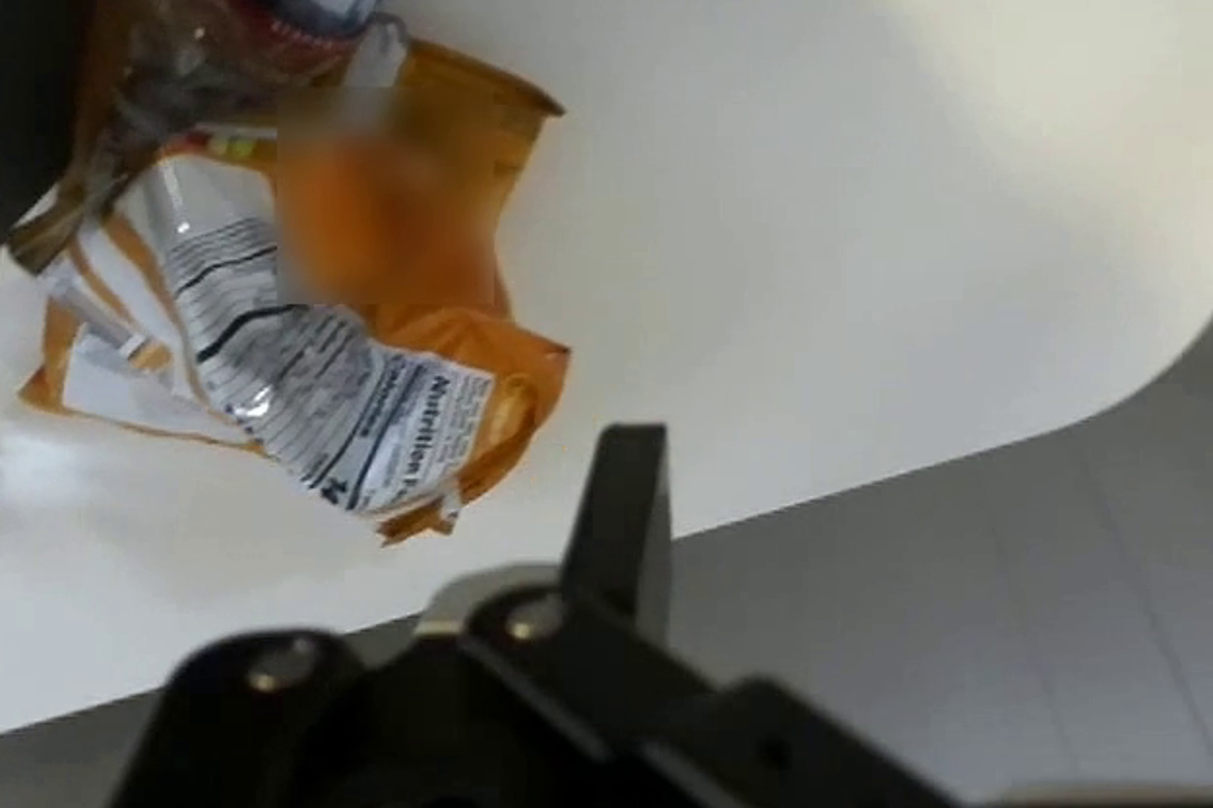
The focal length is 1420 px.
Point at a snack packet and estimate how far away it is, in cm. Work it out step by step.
Pixel: (283, 328)
Opposite edges: (130, 181), (562, 347)
Size in pixels = sqrt((562 - 130)**2 + (347 - 181)**2) = 463 px
True size ~ 10.7 cm
Distance = focal length * true size / size in pixels = 1420 * 10.7 / 463 = 32.8 cm
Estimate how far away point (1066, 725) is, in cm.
88.8
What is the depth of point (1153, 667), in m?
0.906
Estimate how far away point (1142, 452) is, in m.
1.105
